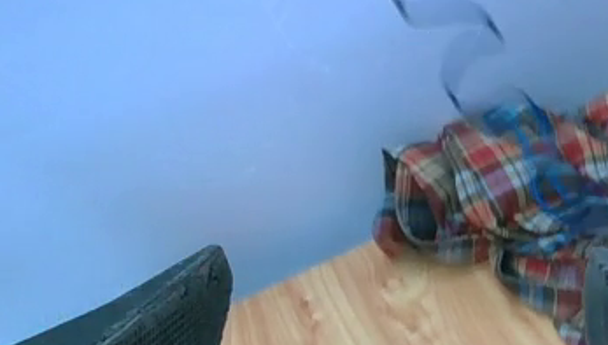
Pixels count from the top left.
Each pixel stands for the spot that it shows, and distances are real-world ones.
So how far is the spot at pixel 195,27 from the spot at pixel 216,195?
16.6 cm
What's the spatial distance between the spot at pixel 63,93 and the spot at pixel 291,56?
18.5 cm
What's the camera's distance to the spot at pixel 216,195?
72.7 cm
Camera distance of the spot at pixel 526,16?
70.9 cm
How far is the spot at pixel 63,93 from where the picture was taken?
64.1 cm
